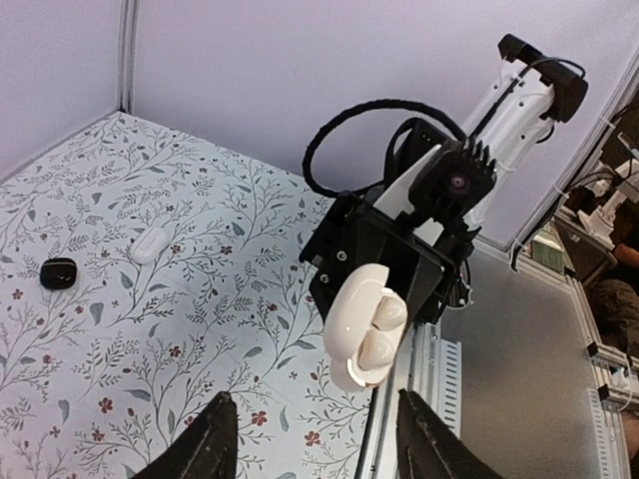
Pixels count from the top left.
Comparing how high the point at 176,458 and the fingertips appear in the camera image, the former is lower.
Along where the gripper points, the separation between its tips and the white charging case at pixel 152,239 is 12.9in.
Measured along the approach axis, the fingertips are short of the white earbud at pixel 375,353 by 1.6in.
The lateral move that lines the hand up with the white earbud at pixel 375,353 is 1.0in right.
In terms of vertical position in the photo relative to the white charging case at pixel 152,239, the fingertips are further down.
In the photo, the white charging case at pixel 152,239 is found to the left of the gripper.
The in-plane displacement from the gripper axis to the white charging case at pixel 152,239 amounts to 9.0in left and 4.2in down.
